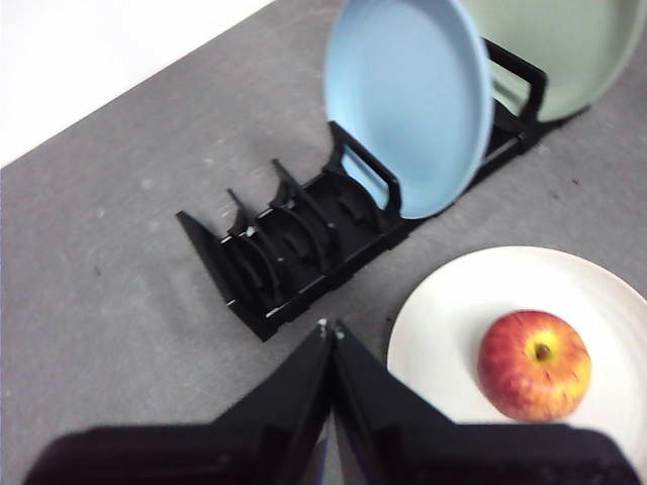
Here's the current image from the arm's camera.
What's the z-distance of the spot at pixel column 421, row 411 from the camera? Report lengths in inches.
I'd estimate 3.2 inches.
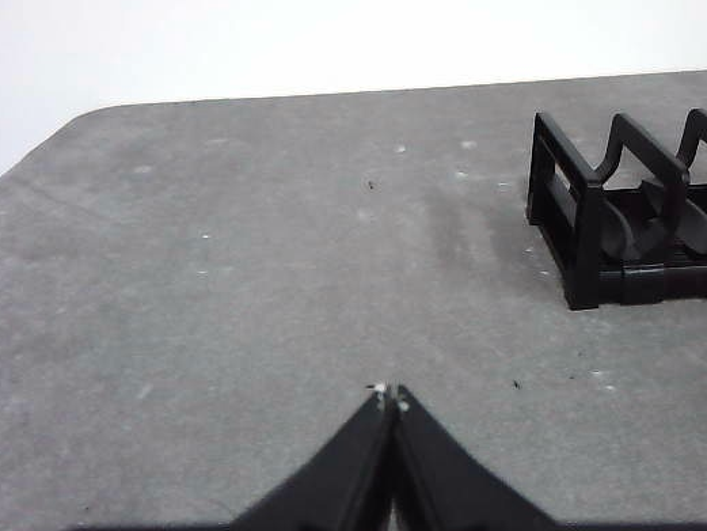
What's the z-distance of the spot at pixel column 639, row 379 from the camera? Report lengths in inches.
I'd estimate 11.6 inches.
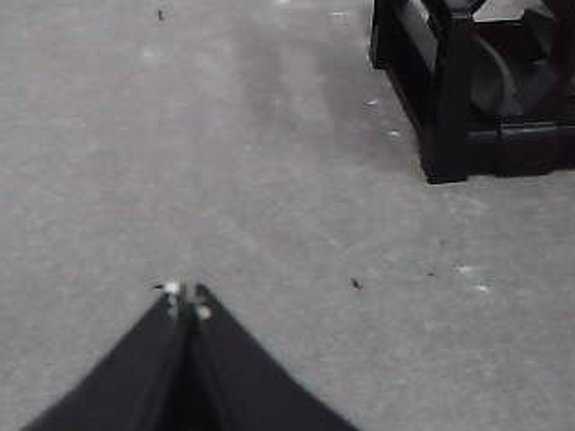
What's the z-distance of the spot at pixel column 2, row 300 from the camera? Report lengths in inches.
I'd estimate 11.7 inches.
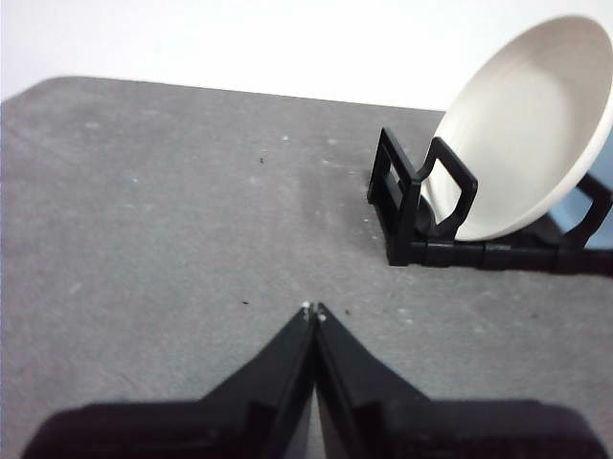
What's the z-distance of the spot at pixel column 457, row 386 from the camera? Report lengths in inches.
I'd estimate 10.5 inches.
